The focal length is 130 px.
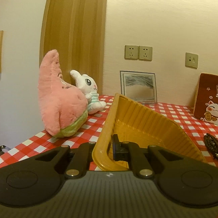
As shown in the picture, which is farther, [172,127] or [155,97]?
[155,97]

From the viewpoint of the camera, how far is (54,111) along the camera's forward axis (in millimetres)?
253

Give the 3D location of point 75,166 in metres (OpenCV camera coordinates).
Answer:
(-0.019, 0.034, 0.066)

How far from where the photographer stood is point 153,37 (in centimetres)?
61.6

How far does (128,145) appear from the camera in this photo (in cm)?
10.3

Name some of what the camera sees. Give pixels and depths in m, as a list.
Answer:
- yellow ribbed plastic tray [146,117]: 0.326 m
- white rabbit plush [88,88]: 0.451 m
- pink star plush [59,104]: 0.271 m

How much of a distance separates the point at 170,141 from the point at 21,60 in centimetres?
54.7

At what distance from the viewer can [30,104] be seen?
395 mm

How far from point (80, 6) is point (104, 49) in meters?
0.355

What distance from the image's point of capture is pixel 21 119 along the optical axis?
1.465 feet

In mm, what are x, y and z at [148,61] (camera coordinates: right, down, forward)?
(236, -280, 672)

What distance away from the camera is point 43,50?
0.306 m

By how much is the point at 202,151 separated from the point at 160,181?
0.336 metres

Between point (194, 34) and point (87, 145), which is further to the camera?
point (194, 34)

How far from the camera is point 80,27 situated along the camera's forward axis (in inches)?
17.46

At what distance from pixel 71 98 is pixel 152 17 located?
690 mm

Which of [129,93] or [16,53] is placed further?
[129,93]

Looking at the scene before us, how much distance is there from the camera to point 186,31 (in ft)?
1.740
